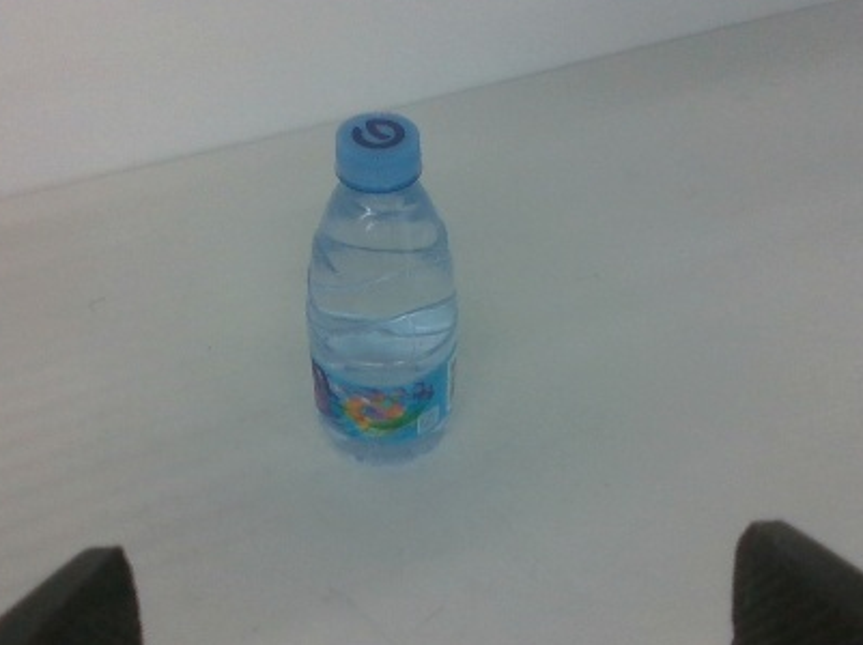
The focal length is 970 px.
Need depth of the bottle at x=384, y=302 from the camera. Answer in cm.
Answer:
39.9 cm
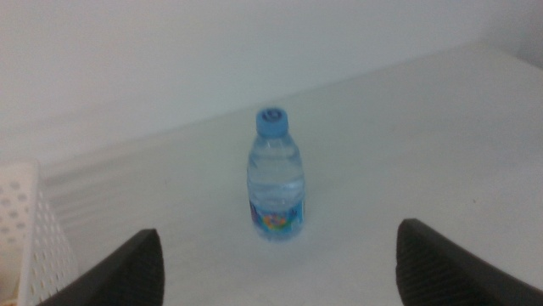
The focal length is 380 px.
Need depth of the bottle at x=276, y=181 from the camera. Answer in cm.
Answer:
41.5 cm
